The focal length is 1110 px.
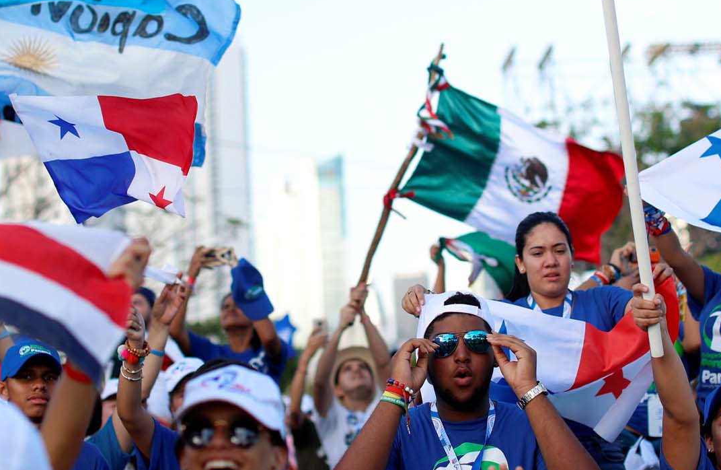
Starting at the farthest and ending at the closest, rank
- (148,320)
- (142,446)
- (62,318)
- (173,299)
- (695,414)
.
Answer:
(148,320) → (173,299) → (142,446) → (695,414) → (62,318)

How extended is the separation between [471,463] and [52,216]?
26728mm

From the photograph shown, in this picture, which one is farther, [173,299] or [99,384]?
[173,299]

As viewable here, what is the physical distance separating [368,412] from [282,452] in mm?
4808

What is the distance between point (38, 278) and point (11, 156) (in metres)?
5.23

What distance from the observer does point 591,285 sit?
634cm

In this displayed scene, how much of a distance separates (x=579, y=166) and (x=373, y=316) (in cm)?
1948

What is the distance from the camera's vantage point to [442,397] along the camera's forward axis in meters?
4.53

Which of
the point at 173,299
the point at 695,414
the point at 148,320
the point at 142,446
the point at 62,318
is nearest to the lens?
the point at 62,318

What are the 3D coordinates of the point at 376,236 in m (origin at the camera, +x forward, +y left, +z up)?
(7.40, -0.11, -0.01)

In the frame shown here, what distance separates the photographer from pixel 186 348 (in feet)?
24.3

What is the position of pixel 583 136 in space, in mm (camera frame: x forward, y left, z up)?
(31731, -6425, 2839)

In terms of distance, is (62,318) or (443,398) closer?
(62,318)

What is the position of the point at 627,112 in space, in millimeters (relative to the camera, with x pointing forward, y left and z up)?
(4139, -1008, 463)

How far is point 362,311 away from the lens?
7130 mm

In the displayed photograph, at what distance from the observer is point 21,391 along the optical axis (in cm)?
477

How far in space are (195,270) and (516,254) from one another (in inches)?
76.3

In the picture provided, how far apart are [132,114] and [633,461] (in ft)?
11.7

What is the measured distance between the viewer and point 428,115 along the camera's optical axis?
26.8ft

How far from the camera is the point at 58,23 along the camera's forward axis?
23.2ft

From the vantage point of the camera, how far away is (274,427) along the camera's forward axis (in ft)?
10.5

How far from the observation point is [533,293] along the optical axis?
5635mm

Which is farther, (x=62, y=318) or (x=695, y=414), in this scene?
(x=695, y=414)
